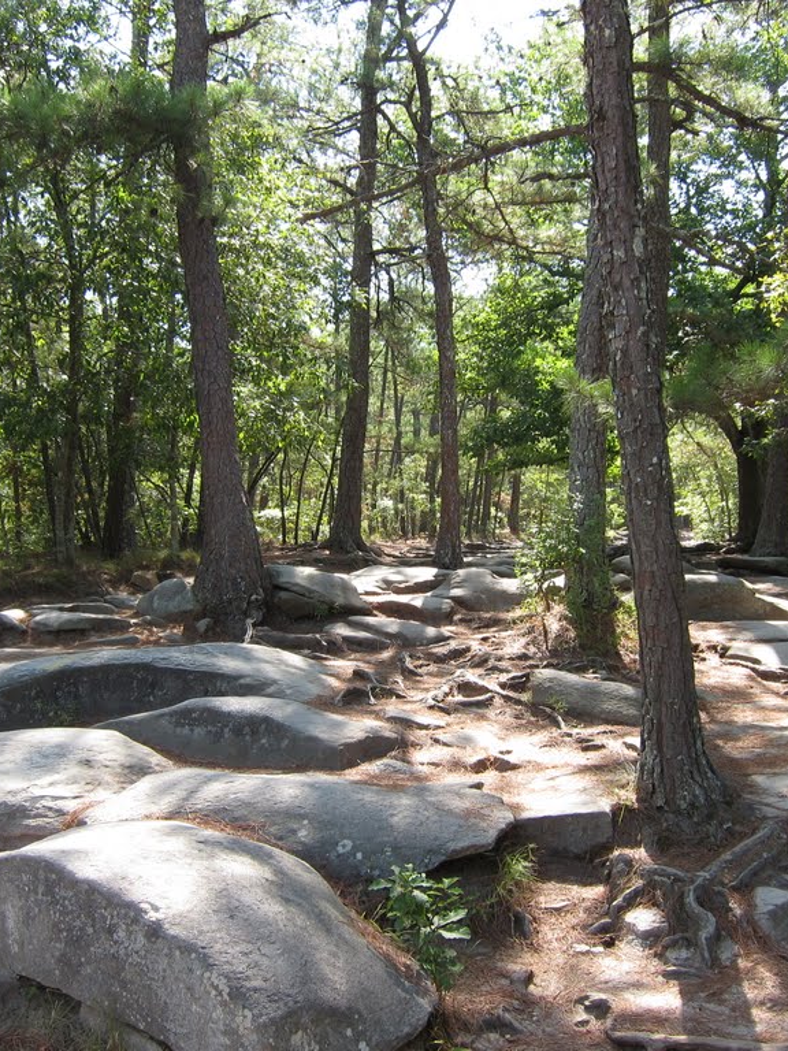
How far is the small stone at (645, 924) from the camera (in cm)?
464.1
